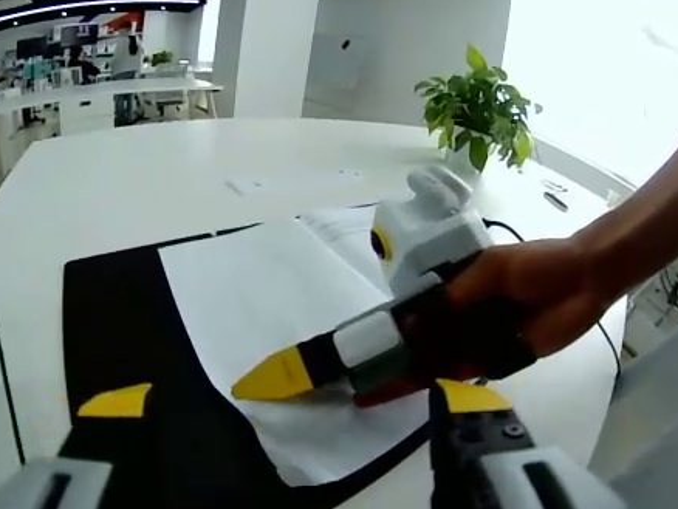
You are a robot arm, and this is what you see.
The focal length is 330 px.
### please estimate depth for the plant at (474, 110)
It's about 31.6in away.

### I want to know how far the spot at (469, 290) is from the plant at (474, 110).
Straight line: 32.1in.

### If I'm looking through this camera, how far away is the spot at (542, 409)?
About 9.3in from the camera.

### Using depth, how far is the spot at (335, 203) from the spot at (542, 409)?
About 16.3in apart.

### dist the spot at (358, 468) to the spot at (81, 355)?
Somewhere around 8.7in.

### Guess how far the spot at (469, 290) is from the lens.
Somewhere near 7.0in.

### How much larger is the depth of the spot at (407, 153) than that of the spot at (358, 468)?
Around 30.3in, I think.

